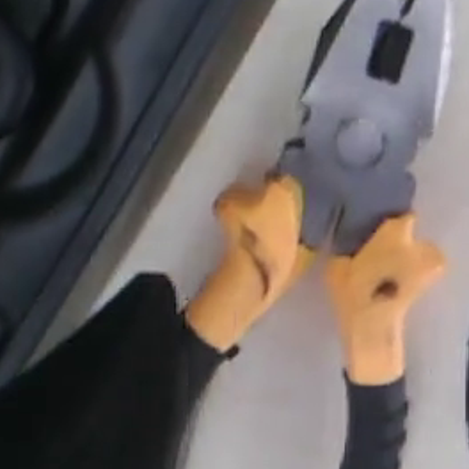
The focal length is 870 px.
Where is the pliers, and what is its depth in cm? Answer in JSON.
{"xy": [373, 114], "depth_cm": 16.3}
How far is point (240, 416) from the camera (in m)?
0.186
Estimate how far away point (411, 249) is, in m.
0.165
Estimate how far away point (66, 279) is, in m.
0.153
